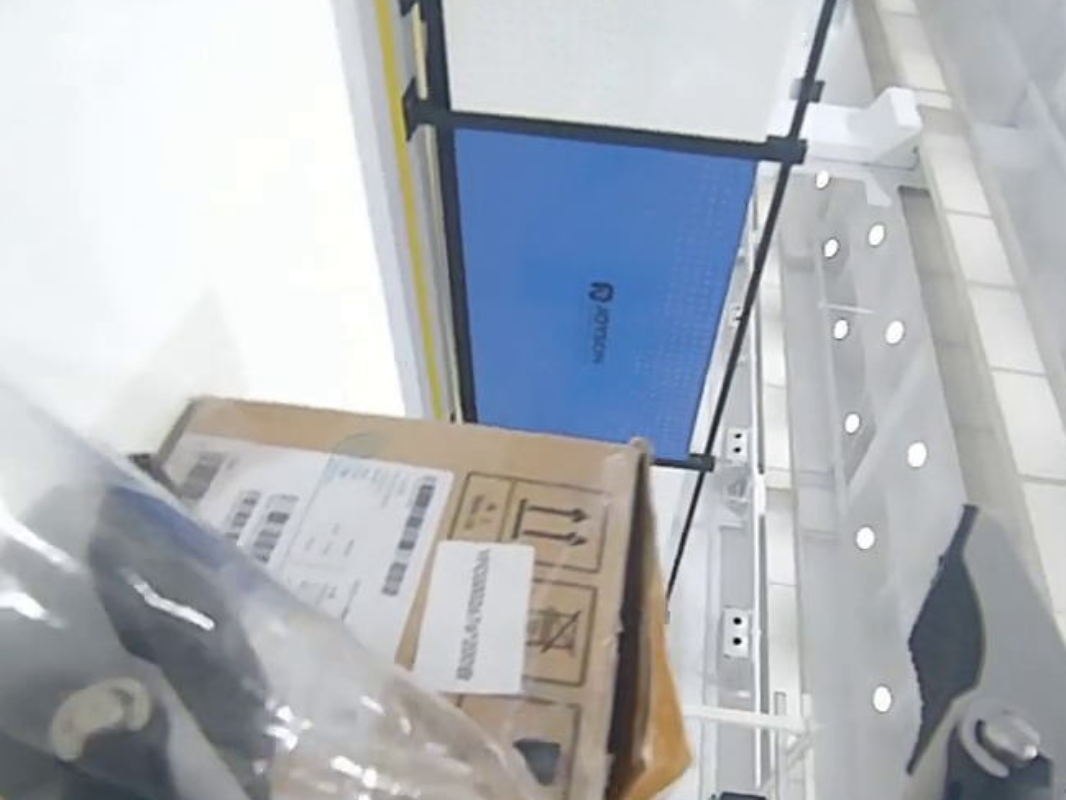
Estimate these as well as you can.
### Which direction on screen, down or up, brings the white barcode label at x=344, y=531 to the box at x=598, y=717?
Down

### Is the plain white label at x=475, y=621 too wide to fit between the fingers when they open to 7.5 centimetres?
No

### Moving the white barcode label at x=344, y=531 horizontally to reach the box at x=598, y=717: right or left?
Right

### In the camera's frame, what displacement brings the plain white label at x=475, y=621 to where the white barcode label at x=344, y=531 is? Give left/right, up/down and forward/back.
Left: 4.4 centimetres; up: 2.5 centimetres; forward: 1.9 centimetres

